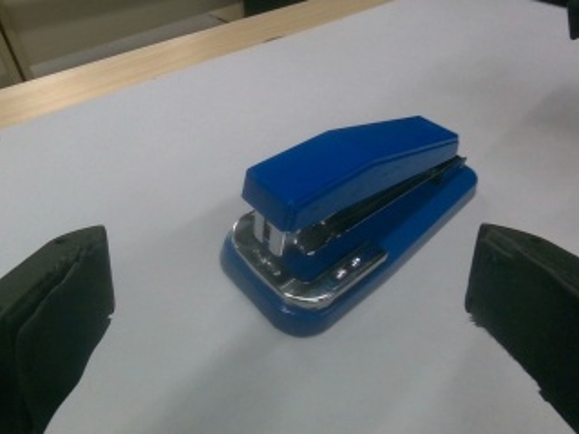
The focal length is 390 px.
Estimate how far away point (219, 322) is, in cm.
15.2
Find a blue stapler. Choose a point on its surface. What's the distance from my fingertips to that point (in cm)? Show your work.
Where the fingertips would meet: at (281, 243), depth ≈ 11.4 cm
Blue stapler: at (353, 194), depth ≈ 14.0 cm
Forward = object depth - fingertip depth = 14.0 - 11.4 = 2.6 cm
Right of the fingertips ≈ 2.8 cm
Down from the fingertips ≈ -1.6 cm
Distance = √(forward² + right² + down²) = √(2.6² + 2.8² + (-1.6)²) = 4.1 cm
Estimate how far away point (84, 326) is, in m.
0.078
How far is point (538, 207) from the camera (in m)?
0.197
